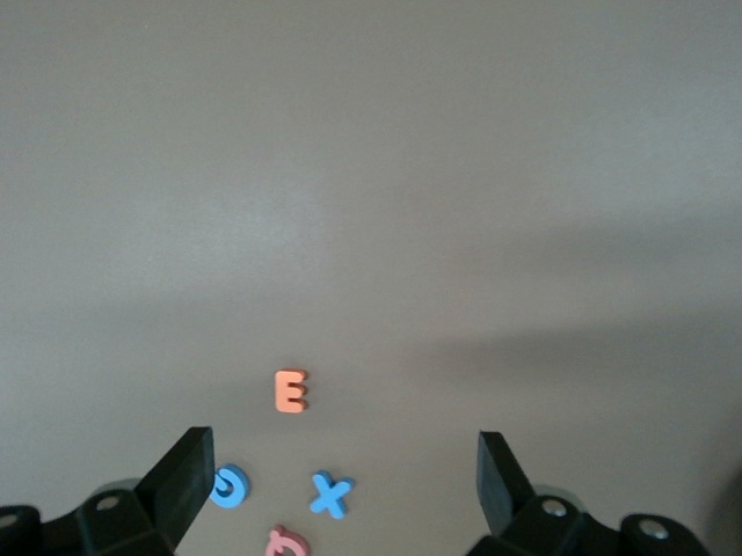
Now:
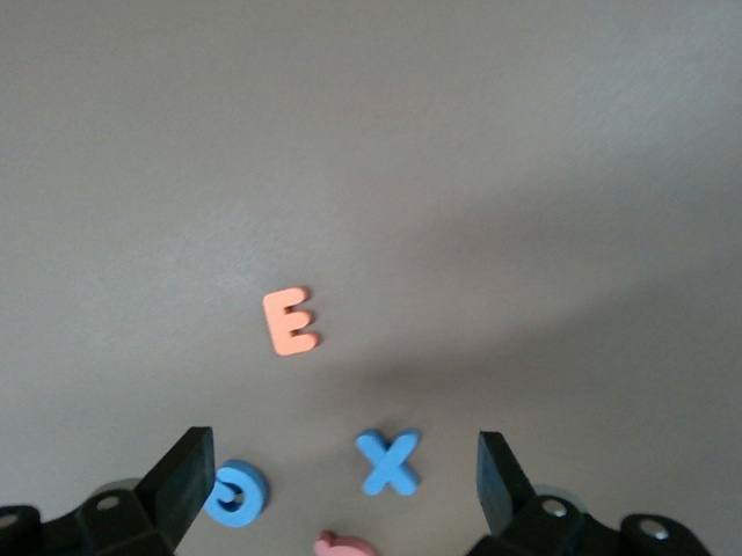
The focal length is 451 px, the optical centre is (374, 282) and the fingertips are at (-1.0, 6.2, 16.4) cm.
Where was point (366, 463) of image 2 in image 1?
[316, 492]
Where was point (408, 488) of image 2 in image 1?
[338, 514]
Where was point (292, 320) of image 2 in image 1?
[292, 391]
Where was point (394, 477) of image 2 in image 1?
[331, 505]
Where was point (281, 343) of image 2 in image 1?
[279, 403]
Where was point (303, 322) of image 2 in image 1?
[299, 394]
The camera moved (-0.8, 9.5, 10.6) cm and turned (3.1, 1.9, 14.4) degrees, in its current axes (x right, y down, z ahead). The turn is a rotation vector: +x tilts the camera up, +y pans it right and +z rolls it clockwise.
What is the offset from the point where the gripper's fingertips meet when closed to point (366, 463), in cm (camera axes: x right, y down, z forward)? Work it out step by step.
In image 1: (316, 492)
Lens distortion: small
With the camera's turn undone = (316, 492) rotated by (-3.1, -1.9, -14.4) degrees = (358, 533)
Disparity in y = 533 - 463 = 70 px
Pixels from centre = 533 - 282 = 251 px
Depth = (focal length * move down - pixels from centre * move ahead) / disparity = (451 * 9.5 - 251 * 10.6) / 70 = (4284.5 - 2660.6) / 70 = 1623.9 / 70 = 23.2 cm
Right of the camera = (x - centre x) * depth / focal length = (366 - 374) * 23.2 / 451 = -0.4 cm
Down from the camera = (y - centre y) * depth / focal length = (463 - 282) * 23.2 / 451 = 9.3 cm
From the fingertips = (right, down, depth) - fingertips = (-0.4, 9.3, 23.2) - (-1.0, 6.2, 16.4) = (0.6, 3.1, 6.8) cm
Between the fingers? no
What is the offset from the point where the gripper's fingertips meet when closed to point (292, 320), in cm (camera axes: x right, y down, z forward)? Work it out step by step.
In image 1: (292, 391)
Lens distortion: small
With the camera's turn undone = (292, 391) rotated by (-3.1, -1.9, -14.4) degrees = (309, 437)
Disparity in y = 437 - 320 = 117 px
Pixels from centre = 437 - 282 = 155 px
Depth = (focal length * move down - pixels from centre * move ahead) / disparity = (451 * 9.5 - 155 * 10.6) / 117 = (4284.5 - 1643) / 117 = 2641.5 / 117 = 22.6 cm
Right of the camera = (x - centre x) * depth / focal length = (292 - 374) * 22.6 / 451 = -4.1 cm
Down from the camera = (y - centre y) * depth / focal length = (320 - 282) * 22.6 / 451 = 1.9 cm
From the fingertips = (right, down, depth) - fingertips = (-4.1, 1.9, 22.6) - (-1.0, 6.2, 16.4) = (-3.1, -4.3, 6.2) cm
Between the fingers? no
